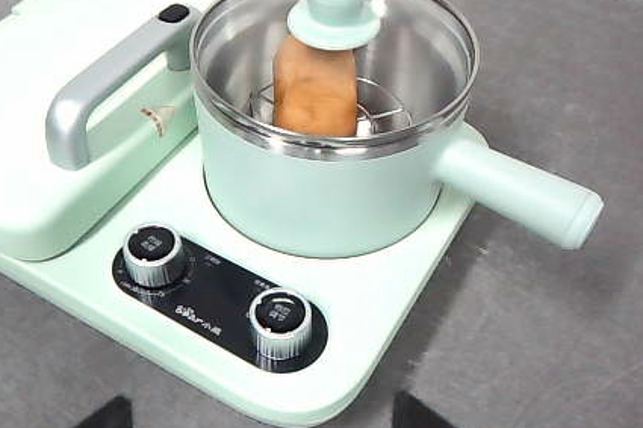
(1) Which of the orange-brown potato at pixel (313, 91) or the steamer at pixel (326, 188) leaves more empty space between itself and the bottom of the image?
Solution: the orange-brown potato
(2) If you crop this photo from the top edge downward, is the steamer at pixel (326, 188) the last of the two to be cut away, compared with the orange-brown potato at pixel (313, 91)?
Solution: yes
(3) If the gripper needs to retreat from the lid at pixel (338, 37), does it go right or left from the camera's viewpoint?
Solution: left
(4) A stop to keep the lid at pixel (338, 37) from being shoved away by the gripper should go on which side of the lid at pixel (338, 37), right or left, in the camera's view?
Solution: right
